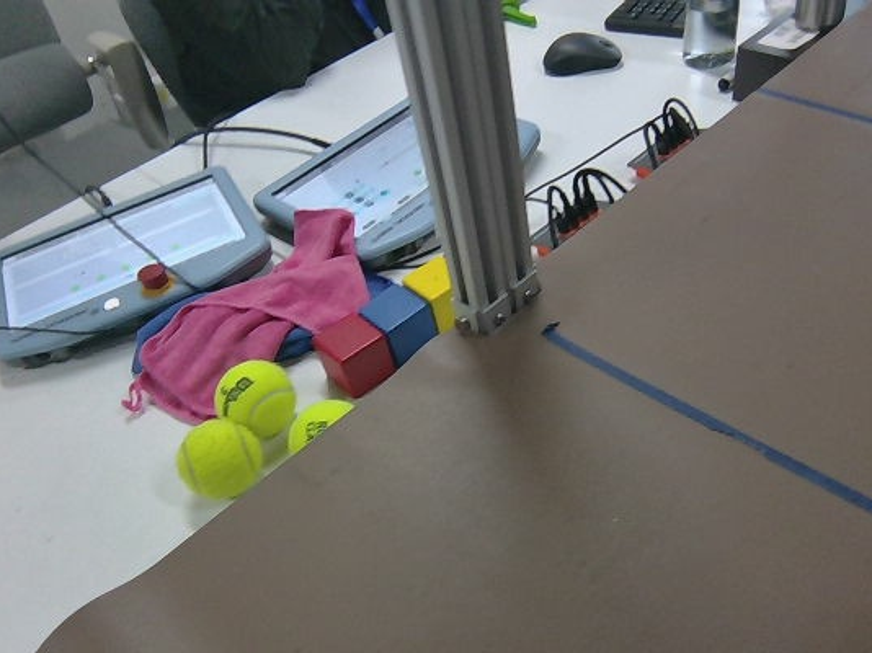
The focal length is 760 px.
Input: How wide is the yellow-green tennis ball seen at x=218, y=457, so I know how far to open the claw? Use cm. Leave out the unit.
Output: 6.4
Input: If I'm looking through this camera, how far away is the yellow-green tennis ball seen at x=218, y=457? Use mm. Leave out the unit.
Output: 588
